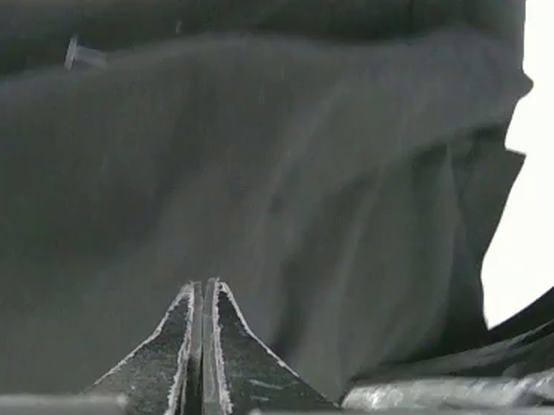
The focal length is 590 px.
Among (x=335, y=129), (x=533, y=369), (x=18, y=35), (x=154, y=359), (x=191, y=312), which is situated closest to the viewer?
(x=154, y=359)

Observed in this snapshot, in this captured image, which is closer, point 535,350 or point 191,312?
point 191,312

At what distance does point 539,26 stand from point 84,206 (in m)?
0.231

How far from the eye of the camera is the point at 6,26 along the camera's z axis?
0.602ft

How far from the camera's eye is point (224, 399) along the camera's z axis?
7.8cm

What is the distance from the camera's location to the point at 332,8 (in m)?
0.235

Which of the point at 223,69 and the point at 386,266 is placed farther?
the point at 386,266

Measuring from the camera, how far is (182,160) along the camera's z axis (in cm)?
19.9

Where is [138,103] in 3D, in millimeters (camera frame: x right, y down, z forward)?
(-46, -34, 191)

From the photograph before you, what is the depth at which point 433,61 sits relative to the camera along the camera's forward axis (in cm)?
23.6

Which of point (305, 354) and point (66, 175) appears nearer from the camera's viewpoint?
point (66, 175)

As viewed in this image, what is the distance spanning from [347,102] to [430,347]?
0.441ft

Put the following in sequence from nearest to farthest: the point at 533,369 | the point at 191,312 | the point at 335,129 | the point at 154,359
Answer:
the point at 154,359
the point at 191,312
the point at 335,129
the point at 533,369

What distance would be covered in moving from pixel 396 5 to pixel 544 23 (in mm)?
96

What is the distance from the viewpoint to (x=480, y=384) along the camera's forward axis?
259mm

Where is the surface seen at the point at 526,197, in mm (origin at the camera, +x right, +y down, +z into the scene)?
(131, -5, 325)

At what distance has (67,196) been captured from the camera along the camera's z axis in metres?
0.187

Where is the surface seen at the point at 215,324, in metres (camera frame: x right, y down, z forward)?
(-0.012, 0.023, 0.113)

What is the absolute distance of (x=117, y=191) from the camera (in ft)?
0.631

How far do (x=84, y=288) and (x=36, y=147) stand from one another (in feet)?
0.163

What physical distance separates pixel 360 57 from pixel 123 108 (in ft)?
0.290

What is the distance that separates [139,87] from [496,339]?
194 millimetres

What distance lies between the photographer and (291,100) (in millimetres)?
210
